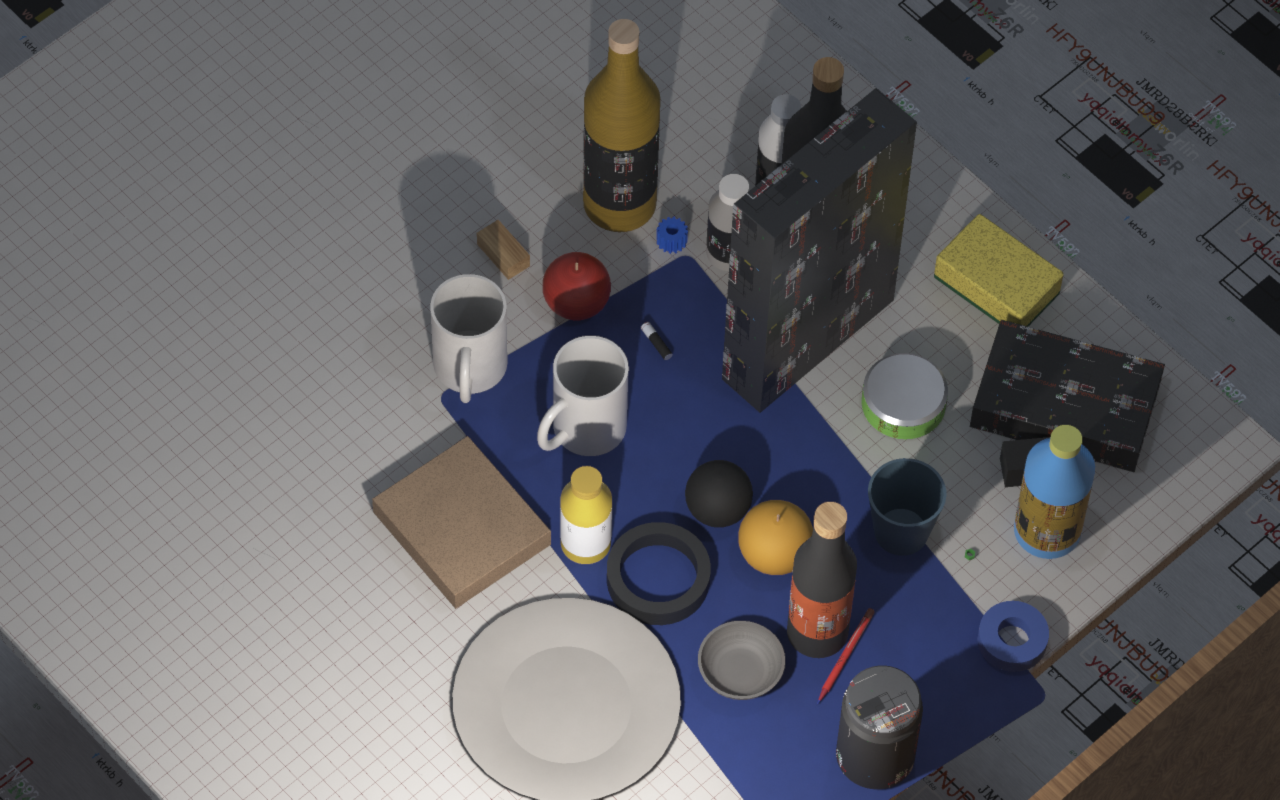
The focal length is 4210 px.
Estimate how far the cup @ column 905, row 504 lies from the sponge @ column 998, row 273 in the physical scene.
A: 14cm B: 3cm C: 7cm D: 27cm
=> D
How far does the sponge @ column 998, row 273 lie from the point of view of this shot?
A: 198cm B: 427cm C: 92cm
=> B
Give me the range from the camera to the spot at column 710, row 260.
A: 431cm B: 917cm
=> A
Can you tell how far the cup @ column 905, row 504 is from the camera?
A: 846cm B: 416cm C: 1720cm
=> B
From the camera, how far is the pen @ column 846, row 653?
A: 408cm B: 88cm C: 245cm D: 147cm
=> A
From this vantage point, how far off is the bottle @ column 621, row 137?
A: 418cm B: 236cm C: 133cm D: 740cm
=> A
From this vantage point, how far off is the spot at column 1063, row 508?
A: 406cm B: 185cm
=> A
